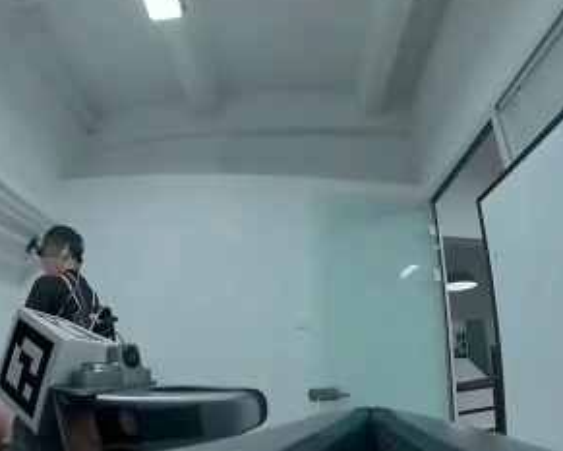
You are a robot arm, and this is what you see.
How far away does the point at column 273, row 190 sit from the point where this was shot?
around 2.19 m

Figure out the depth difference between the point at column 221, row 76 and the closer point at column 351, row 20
around 0.62 m

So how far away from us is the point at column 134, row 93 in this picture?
around 2.78 m

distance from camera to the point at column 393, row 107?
around 2.62 m

